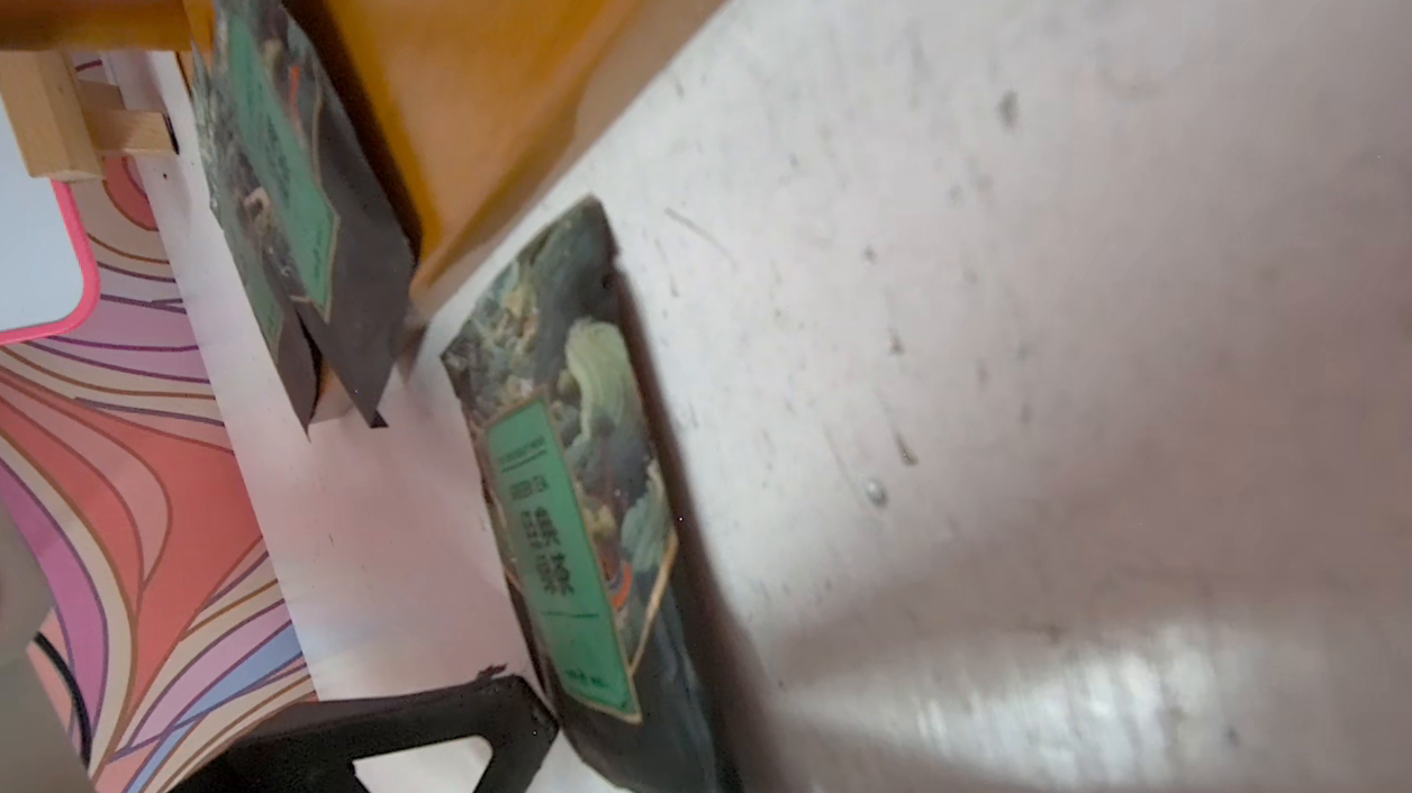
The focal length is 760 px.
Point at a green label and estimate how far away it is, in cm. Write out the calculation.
Location: (550, 543)
Edge pixels: (510, 413), (600, 709)
Size in pixels = sqrt((600 - 510)^2 + (709 - 413)^2) = 309 px
True size ≈ 4.9 cm
Distance from the camera = focal length * true size / size in pixels = 760 * 4.9 / 309 = 12.1 cm
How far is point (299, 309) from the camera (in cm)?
18.2
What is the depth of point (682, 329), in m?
0.09
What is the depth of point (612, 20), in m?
0.07
